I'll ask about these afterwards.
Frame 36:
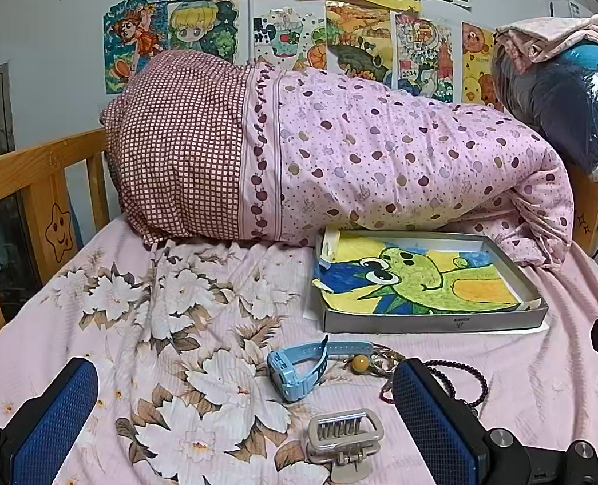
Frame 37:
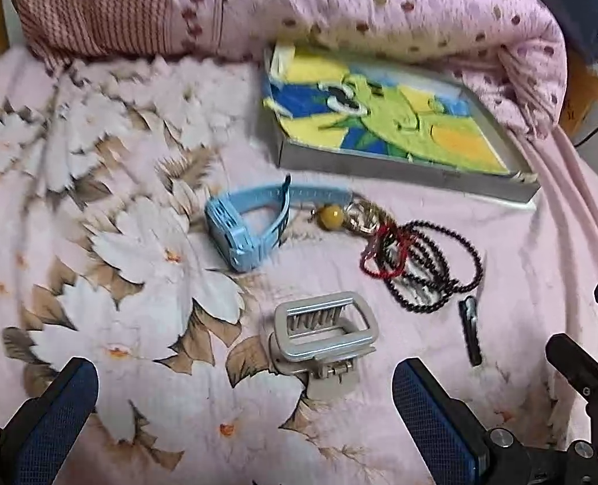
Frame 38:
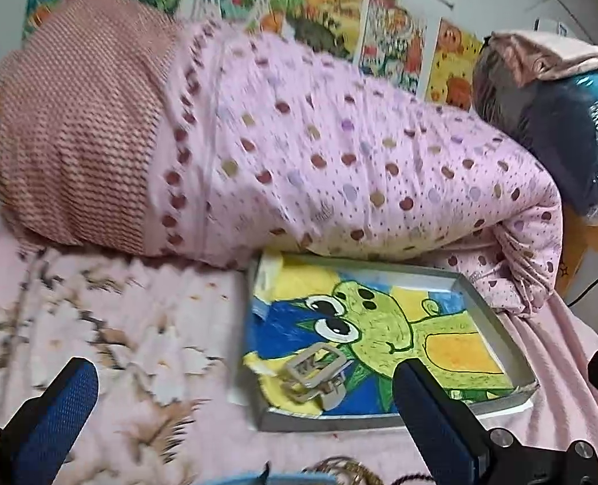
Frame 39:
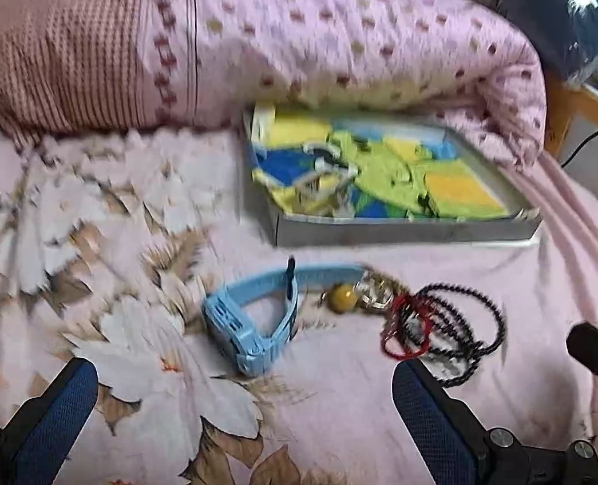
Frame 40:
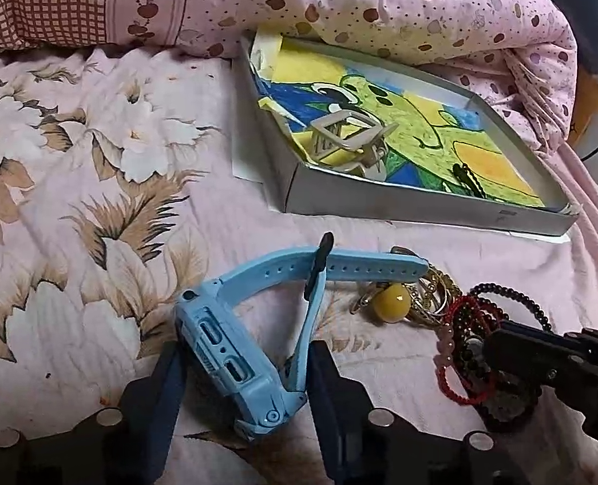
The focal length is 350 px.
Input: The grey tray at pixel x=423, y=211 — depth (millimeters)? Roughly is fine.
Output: 221 millimeters.
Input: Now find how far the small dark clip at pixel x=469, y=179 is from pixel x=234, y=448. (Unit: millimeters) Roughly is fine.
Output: 290 millimeters.
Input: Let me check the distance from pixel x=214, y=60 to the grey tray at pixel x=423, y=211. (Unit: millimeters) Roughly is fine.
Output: 261 millimeters.
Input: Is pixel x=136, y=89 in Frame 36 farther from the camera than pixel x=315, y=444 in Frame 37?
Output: Yes.
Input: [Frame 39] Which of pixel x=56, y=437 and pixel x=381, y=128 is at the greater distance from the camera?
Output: Pixel x=381, y=128.
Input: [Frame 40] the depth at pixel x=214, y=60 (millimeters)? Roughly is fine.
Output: 328 millimeters.
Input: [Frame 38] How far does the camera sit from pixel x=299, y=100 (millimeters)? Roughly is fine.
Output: 439 millimeters.
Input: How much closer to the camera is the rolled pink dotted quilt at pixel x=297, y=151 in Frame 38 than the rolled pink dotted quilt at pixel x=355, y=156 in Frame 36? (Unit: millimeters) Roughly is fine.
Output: 166 millimeters.
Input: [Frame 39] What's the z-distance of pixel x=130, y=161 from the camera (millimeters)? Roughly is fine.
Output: 364 millimeters.
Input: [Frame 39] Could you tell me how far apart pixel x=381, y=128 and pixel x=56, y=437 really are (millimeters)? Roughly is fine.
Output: 540 millimeters.
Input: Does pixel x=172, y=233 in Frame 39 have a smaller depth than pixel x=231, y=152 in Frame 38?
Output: Yes.
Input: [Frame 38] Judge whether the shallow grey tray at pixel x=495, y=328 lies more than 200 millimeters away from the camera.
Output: Yes.
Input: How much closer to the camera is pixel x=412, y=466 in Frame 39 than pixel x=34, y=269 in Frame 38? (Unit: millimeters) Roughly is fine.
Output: 168 millimeters.
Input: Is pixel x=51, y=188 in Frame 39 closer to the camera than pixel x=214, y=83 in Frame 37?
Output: Yes.
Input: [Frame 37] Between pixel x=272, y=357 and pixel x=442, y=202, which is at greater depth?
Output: Pixel x=442, y=202.
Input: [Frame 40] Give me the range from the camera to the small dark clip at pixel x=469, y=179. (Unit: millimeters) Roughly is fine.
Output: 293 millimeters.
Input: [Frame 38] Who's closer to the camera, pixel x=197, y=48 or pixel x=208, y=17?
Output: Pixel x=197, y=48.
